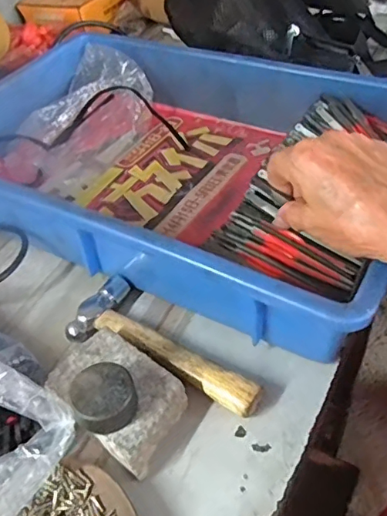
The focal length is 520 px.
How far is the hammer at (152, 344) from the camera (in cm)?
37.7
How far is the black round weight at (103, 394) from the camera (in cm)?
31.4
